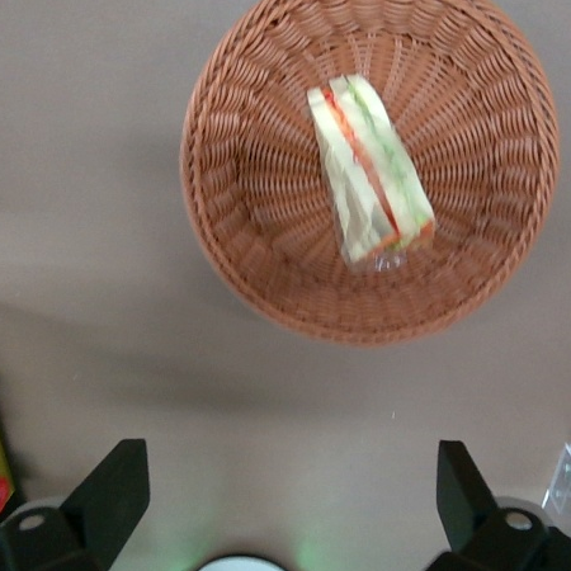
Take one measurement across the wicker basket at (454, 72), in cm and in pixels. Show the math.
True size ≈ 29.0 cm
Edge pixels: (182, 161), (557, 161)
Size in pixels = 557 − 182 = 375 px
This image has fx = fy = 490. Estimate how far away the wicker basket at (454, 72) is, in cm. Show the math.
Depth = focal length × true size / size in pixels = 490 × 29.0 / 375 = 37.9 cm
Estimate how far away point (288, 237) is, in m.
0.446
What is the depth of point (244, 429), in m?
0.558
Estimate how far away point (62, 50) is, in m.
0.396
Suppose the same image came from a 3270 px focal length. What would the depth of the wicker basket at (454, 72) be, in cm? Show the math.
Depth = focal length × true size / size in pixels = 3270 × 29.0 / 375 = 252.9 cm
